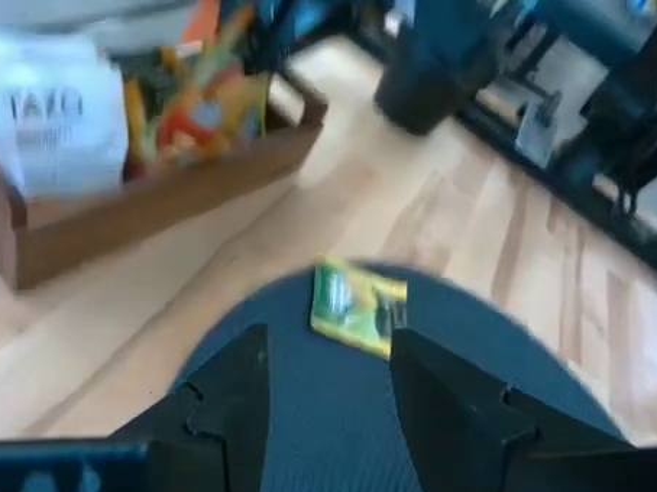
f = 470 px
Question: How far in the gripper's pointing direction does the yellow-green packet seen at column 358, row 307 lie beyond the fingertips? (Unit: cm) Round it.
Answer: 20 cm.

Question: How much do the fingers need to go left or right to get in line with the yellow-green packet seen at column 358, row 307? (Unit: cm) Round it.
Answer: Right by 3 cm.

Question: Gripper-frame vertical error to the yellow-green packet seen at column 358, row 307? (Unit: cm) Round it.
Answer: Down by 8 cm.

